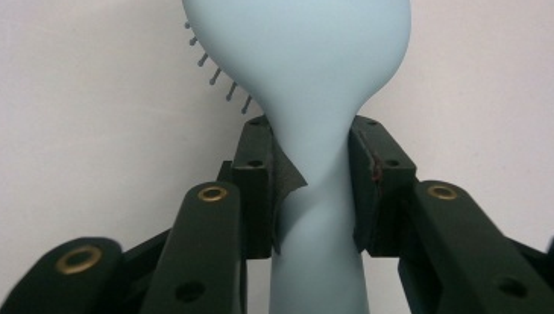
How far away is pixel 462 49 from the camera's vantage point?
0.650ft

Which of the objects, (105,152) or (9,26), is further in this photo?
(9,26)

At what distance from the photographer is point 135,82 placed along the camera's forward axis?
0.165 meters

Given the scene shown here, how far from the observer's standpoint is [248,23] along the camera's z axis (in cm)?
8.3

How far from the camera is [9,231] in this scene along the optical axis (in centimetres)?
13.3

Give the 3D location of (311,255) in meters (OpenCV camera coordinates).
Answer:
(0.009, 0.025, 0.083)

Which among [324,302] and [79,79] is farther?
[79,79]

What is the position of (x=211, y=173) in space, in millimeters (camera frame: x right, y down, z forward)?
(-29, 8, 150)

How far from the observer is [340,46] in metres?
0.085

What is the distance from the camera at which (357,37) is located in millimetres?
85

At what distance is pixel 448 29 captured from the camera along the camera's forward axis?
203 millimetres

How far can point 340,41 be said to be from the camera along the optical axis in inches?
3.32

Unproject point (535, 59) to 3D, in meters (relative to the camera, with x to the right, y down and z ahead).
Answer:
(0.165, -0.062, 0.202)

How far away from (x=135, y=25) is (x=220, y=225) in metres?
0.156

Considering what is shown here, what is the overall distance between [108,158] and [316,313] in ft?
0.382

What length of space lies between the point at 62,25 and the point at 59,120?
0.186ft

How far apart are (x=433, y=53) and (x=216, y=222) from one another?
0.183 m

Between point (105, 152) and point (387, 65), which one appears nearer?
point (387, 65)

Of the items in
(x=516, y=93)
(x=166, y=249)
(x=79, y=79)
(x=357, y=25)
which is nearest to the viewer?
(x=166, y=249)

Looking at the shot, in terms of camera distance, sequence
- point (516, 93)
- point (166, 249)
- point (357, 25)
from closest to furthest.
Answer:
point (166, 249) < point (357, 25) < point (516, 93)

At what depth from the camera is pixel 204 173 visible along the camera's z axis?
15.0 centimetres

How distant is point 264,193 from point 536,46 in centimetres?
22.9

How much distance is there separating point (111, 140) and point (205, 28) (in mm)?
92
